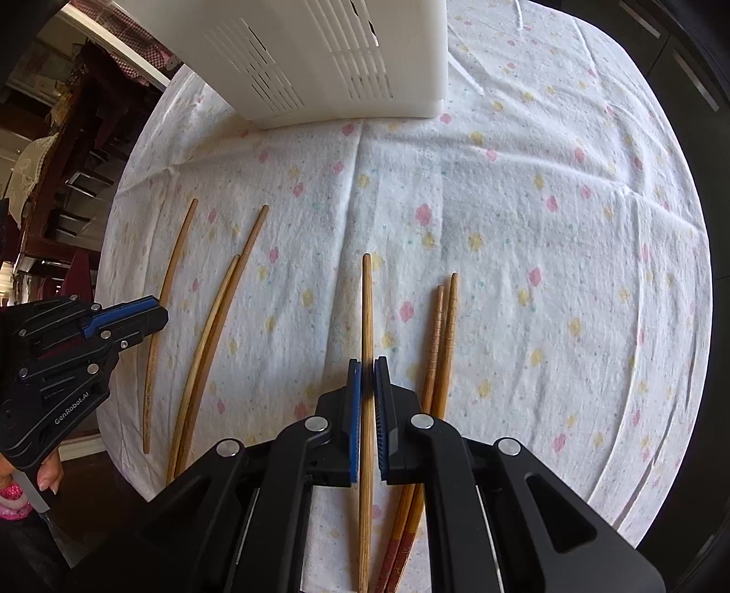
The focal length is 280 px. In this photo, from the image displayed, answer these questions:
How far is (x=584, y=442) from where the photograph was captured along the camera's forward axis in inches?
4.10

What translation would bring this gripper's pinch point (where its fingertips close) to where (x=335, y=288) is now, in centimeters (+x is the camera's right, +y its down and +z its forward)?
(-1.5, -4.3, 1.5)

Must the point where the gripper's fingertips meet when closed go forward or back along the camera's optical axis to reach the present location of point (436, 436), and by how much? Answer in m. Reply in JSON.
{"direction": "back", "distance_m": 0.062}

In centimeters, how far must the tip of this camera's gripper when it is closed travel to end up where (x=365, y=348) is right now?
1.4

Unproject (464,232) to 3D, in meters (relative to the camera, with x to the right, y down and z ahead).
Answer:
(0.050, -0.034, 0.131)

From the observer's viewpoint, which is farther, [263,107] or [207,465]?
[263,107]

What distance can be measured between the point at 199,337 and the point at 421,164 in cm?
17.5

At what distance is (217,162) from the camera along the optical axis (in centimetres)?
17.6

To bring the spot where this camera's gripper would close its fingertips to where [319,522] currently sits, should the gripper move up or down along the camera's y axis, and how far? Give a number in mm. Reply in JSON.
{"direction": "down", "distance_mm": 103}

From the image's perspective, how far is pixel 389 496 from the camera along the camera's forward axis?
0.13m

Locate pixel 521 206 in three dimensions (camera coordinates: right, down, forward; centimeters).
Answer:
(8.3, -4.9, 12.4)

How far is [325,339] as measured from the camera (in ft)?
0.47

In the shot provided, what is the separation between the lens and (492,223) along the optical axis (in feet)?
0.42

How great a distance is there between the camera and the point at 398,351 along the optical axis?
134 millimetres

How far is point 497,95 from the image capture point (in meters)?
0.13

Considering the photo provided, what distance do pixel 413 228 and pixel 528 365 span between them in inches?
3.53

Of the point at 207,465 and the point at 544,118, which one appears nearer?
the point at 207,465

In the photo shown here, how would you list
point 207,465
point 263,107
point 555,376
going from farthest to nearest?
1. point 263,107
2. point 555,376
3. point 207,465

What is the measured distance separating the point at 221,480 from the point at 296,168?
0.16 meters

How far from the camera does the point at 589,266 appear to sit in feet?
0.37

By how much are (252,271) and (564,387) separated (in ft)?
0.61

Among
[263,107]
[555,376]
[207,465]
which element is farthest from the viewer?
[263,107]

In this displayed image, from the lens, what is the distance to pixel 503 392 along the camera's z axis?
4.73 inches

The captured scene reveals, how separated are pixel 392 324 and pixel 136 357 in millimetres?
221

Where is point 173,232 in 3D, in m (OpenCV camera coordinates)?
(-0.149, -0.054, 0.181)

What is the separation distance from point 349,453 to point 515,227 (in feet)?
0.41

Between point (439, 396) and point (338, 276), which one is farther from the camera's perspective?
point (338, 276)
